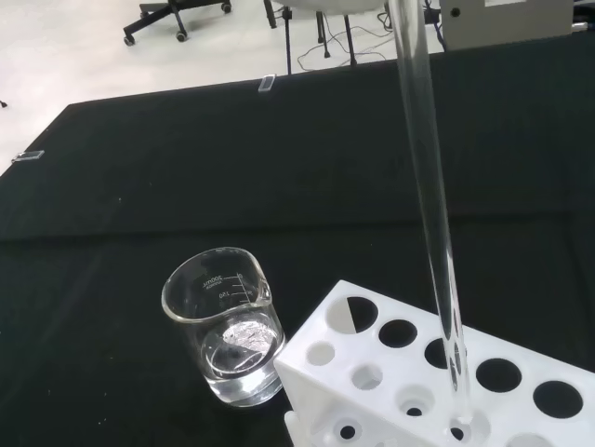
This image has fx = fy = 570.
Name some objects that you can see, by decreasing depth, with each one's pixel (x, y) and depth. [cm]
1. glass beaker: [220, 298], 42.2 cm
2. white test tube rack: [359, 372], 30.6 cm

